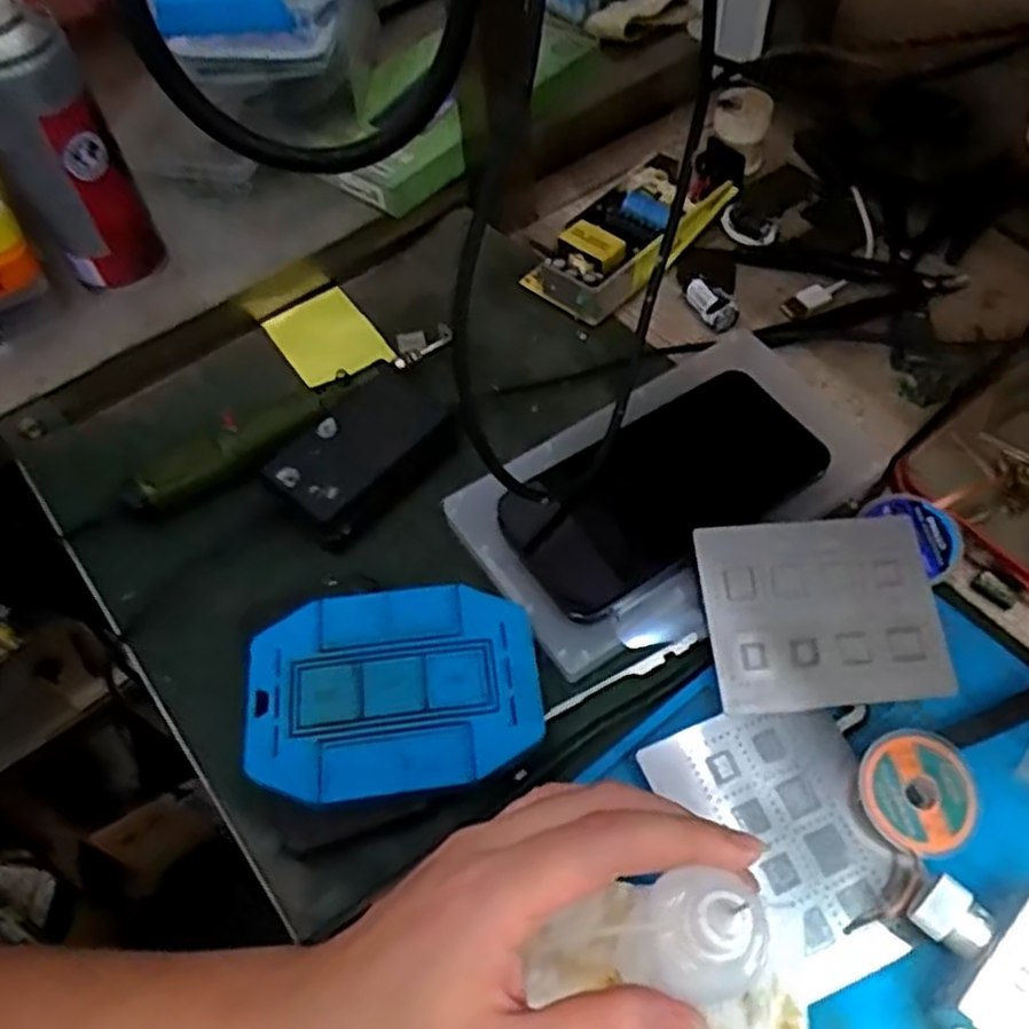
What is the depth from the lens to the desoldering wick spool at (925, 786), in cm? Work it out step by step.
Edge pixels: (919, 731), (919, 858)
True size across the line of sight ≈ 4.8 cm
Size in pixels = 858 - 731 = 127 px
Focal length ≈ 860 px
Depth = focal length * true size / size in pixels = 860 * 4.8 / 127 = 32.5 cm
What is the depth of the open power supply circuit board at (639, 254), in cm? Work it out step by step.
Edge pixels: (568, 315), (731, 180)
True size across the line of sight ≈ 12.3 cm
Size in pixels = sqrt((731 - 568)^2 + (315 - 180)^2) = 212 px
Depth = focal length * true size / size in pixels = 860 * 12.3 / 212 = 49.9 cm
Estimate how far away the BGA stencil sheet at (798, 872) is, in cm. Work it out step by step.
Edge pixels: (720, 714), (860, 981)
True size across the line of sight ≈ 11.3 cm
Size in pixels = sqrt((860 - 720)^2 + (981 - 714)^2) = 301 px
Depth = focal length * true size / size in pixels = 860 * 11.3 / 301 = 32.3 cm
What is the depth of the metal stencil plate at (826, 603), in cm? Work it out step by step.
Edge pixels: (705, 618), (941, 620)
True size across the line of sight ≈ 9.9 cm
Size in pixels = sqrt((941 - 705)^2 + (620 - 618)^2) = 236 px
Depth = focal length * true size / size in pixels = 860 * 9.9 / 236 = 36.1 cm
